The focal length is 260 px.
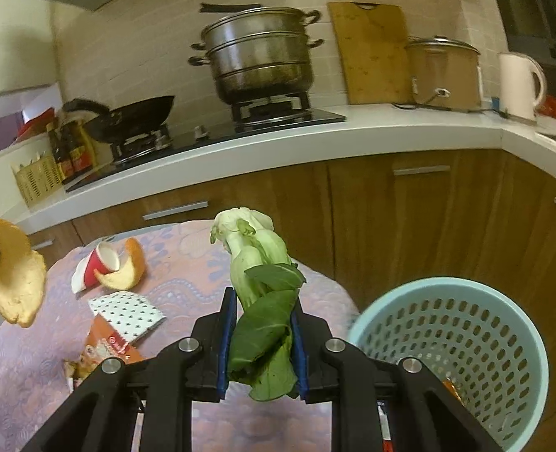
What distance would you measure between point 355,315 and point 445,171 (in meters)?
0.39

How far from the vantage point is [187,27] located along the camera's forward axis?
2.401 ft

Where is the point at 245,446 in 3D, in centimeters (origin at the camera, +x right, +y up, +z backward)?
(-2.0, -15.4, -12.8)

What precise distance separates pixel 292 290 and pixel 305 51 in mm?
664

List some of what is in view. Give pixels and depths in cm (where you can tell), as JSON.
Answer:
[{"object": "orange snack wrapper", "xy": [108, 350], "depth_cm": 17.8}, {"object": "green leafy bok choy stalk", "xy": [263, 298], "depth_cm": 9.8}, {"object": "dotted white napkin", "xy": [126, 312], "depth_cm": 22.7}, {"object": "light blue perforated plastic basket", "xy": [471, 339]}]

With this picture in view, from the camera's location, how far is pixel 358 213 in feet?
1.65

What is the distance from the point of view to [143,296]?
0.861 ft

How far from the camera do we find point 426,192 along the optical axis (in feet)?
1.57

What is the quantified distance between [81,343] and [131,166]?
0.41 m

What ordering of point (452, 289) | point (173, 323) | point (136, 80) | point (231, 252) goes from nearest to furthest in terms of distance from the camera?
1. point (231, 252)
2. point (173, 323)
3. point (452, 289)
4. point (136, 80)

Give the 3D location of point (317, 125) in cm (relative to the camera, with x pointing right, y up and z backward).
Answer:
(7.9, 19.6, -47.0)

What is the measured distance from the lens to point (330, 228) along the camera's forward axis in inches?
20.29

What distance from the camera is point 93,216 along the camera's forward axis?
18.51 inches

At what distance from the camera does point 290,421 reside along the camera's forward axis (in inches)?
5.66

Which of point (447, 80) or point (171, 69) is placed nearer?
point (447, 80)

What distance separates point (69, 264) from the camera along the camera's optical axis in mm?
368

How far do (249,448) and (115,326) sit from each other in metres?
0.17

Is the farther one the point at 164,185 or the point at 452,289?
the point at 164,185
